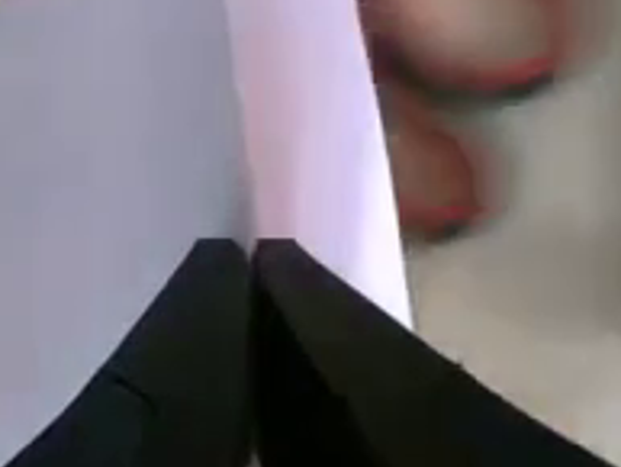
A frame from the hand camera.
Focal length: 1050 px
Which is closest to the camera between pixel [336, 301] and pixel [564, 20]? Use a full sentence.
Looking at pixel [336, 301] and pixel [564, 20], what sits nearer the lens is pixel [336, 301].
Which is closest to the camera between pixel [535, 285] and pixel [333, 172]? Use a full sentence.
Looking at pixel [535, 285] and pixel [333, 172], what sits nearer the lens is pixel [333, 172].
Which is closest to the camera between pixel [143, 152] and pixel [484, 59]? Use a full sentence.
Looking at pixel [143, 152] and pixel [484, 59], what sits nearer the lens is pixel [143, 152].
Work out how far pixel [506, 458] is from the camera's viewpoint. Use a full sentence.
The camera sees pixel [506, 458] at a depth of 6.6 centimeters.
